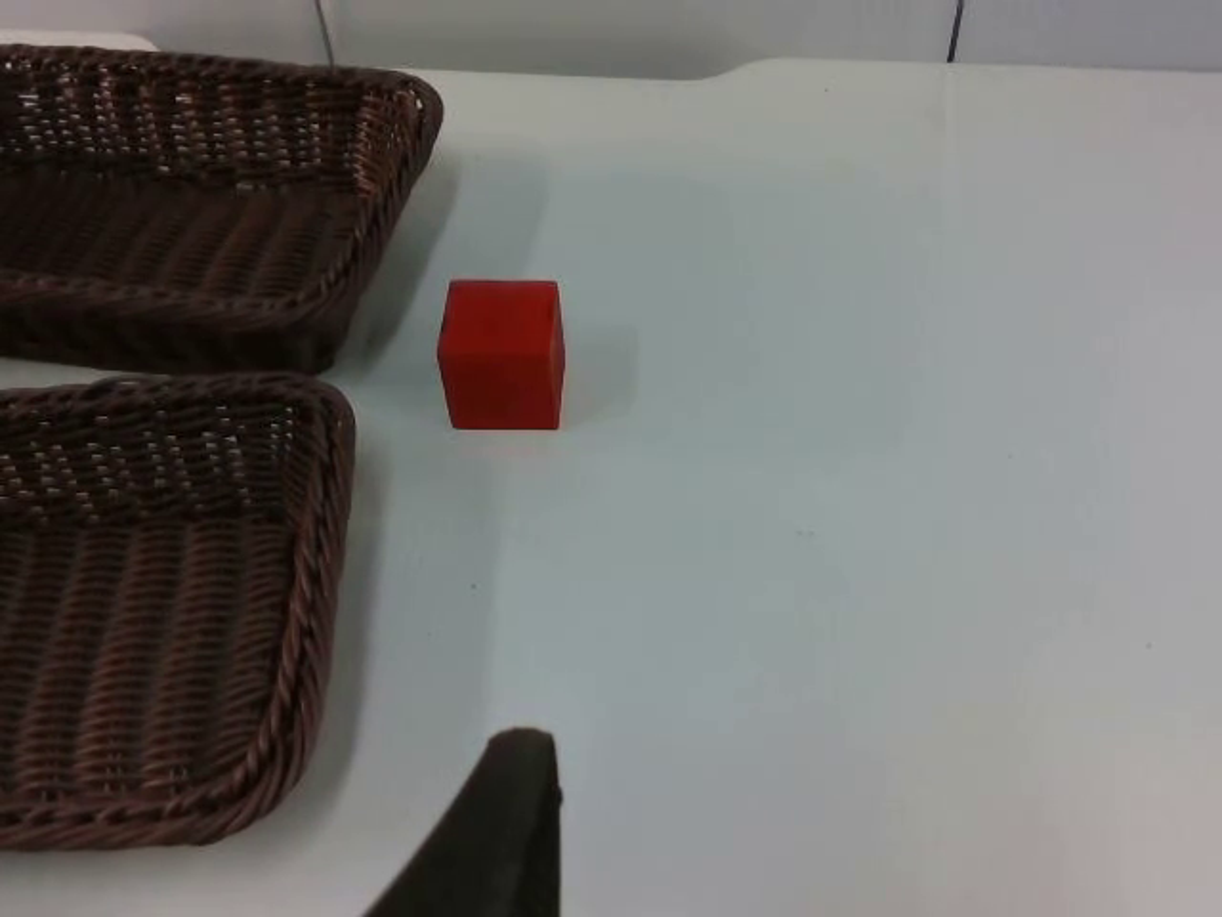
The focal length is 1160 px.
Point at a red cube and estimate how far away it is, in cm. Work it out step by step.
Location: (501, 352)
Endpoints: (501, 281), (501, 428)
Size in the image = 428 - 281 = 147 px
Physical size ~ 6.6 cm
Depth = focal length * physical size / size in the image = 1160 * 6.6 / 147 = 52.1 cm
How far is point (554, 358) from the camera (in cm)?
51.6
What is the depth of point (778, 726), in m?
0.429
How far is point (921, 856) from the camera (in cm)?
39.5
